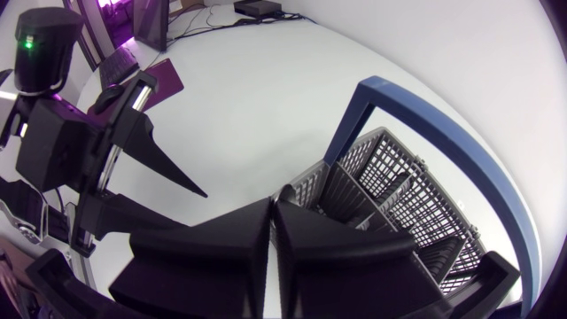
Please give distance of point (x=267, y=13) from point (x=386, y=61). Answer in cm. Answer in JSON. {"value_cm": 52.3}
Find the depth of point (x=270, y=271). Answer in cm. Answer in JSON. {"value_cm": 21.6}
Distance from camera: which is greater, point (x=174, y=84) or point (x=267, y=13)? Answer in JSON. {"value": "point (x=267, y=13)"}
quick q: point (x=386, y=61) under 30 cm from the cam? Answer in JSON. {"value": false}
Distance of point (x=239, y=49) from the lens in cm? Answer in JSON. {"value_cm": 54.7}
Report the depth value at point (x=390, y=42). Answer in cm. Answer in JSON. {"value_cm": 47.4}
